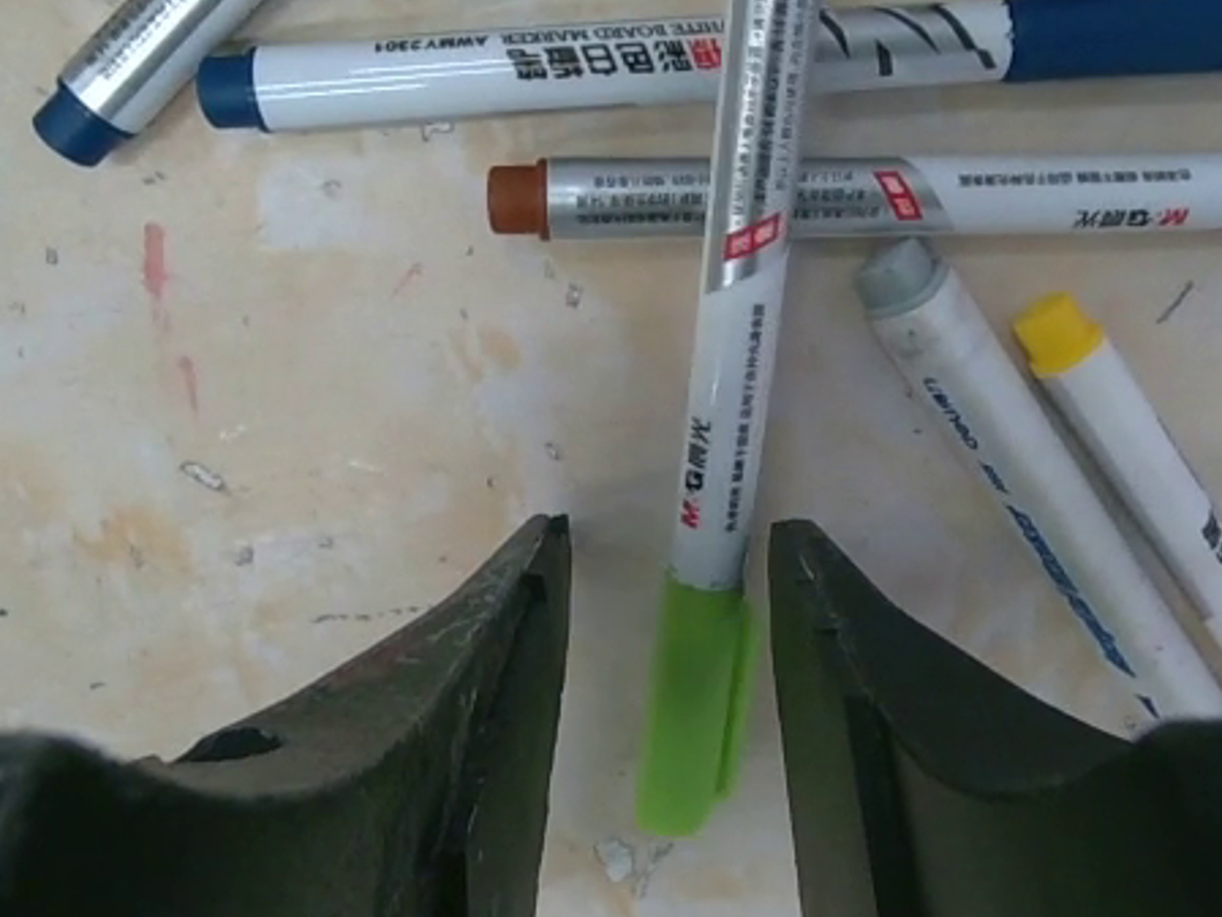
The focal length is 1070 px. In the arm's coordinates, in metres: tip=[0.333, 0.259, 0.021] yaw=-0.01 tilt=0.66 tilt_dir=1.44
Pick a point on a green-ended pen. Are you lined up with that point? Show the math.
Green-ended pen: pixel (708, 643)
Spot straight below the gripper: (672, 531)
Offset right in the image ~ 0.004 m
Offset up in the image ~ -0.013 m
Image right, in the arm's axes = (cos(yaw), sin(yaw)) = (cos(-0.01), sin(-0.01)) = (1.000, -0.010)
Image up, in the arm's axes = (-sin(yaw), cos(yaw)) = (0.010, 1.000)
Move = offset right * image right + offset up * image up = 0.004 * (1.000, -0.010) + (-0.013) * (0.010, 1.000) = (0.004, -0.013) m
Goal = tip + move = (0.333, 0.259) + (0.004, -0.013) = (0.337, 0.246) m
Distance to move = sqrt(0.004**2 + (-0.013)**2) = 0.014 m
Lined up (within 0.02 m)? 0.014 < 0.02, so yes
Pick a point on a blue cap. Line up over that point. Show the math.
Blue cap: pixel (1179, 17)
Spot straight below the gripper: (672, 531)
Offset right in the image ~ 0.062 m
Offset up in the image ~ 0.069 m
Image right, in the arm's axes = (cos(yaw), sin(yaw)) = (cos(-0.01), sin(-0.01)) = (1.000, -0.010)
Image up, in the arm's axes = (-sin(yaw), cos(yaw)) = (0.010, 1.000)
Move = offset right * image right + offset up * image up = 0.062 * (1.000, -0.010) + 0.069 * (0.010, 1.000) = (0.063, 0.068) m
Goal = tip + move = (0.333, 0.259) + (0.063, 0.068) = (0.396, 0.327) m
Distance to move = sqrt(0.063**2 + 0.068**2) = 0.093 m
Lined up to begin with (within 0.02 m)? 0.093 >= 0.02, so no
